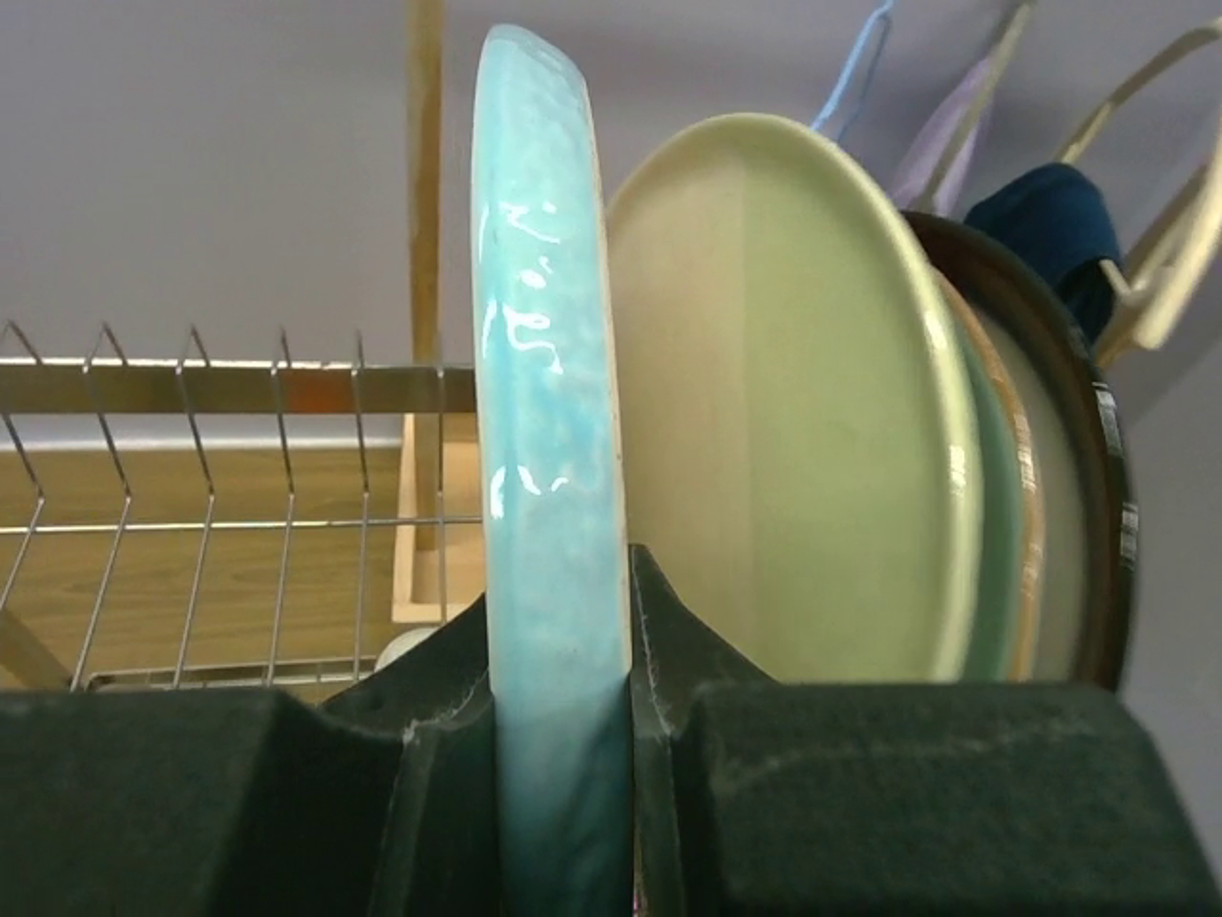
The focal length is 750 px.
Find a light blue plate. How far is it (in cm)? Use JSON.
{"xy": [545, 358], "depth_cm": 8.2}
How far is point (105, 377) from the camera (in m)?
0.279
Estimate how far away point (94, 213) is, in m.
0.533
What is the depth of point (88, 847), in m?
0.030
